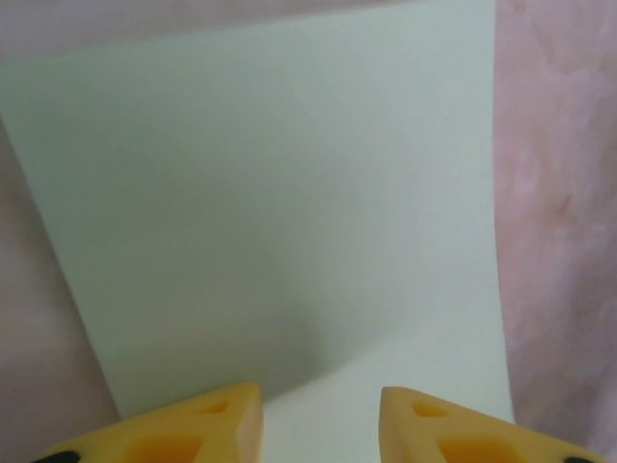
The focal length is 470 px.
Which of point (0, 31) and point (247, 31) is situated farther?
point (247, 31)

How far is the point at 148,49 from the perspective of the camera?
8.0 centimetres

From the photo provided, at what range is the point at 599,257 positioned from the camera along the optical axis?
0.189 m

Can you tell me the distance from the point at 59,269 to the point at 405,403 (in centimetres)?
6.2

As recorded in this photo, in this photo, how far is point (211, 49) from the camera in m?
0.086

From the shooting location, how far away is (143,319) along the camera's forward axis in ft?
0.282

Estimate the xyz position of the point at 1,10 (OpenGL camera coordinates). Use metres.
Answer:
(-0.044, 0.032, -0.067)

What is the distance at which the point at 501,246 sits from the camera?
0.485ft

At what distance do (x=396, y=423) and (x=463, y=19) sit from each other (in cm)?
10.4

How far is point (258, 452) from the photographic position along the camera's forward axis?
0.296 feet

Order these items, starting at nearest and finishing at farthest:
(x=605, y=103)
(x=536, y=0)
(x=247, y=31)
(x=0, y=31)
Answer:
(x=0, y=31)
(x=247, y=31)
(x=536, y=0)
(x=605, y=103)

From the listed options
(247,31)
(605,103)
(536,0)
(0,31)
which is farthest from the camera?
(605,103)

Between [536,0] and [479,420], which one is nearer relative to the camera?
[479,420]

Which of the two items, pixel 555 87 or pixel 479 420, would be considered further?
pixel 555 87

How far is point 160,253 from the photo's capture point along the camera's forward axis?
8.7cm

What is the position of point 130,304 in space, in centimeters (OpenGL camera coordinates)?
(-3.2, -1.3, -8.4)

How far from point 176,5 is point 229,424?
0.230ft

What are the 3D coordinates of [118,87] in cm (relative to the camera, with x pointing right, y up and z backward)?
(-3.1, 2.4, -7.8)

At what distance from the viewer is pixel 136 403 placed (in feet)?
0.285

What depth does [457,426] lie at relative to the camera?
0.071 m

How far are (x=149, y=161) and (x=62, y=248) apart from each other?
0.067ft

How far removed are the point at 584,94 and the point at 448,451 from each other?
148 mm
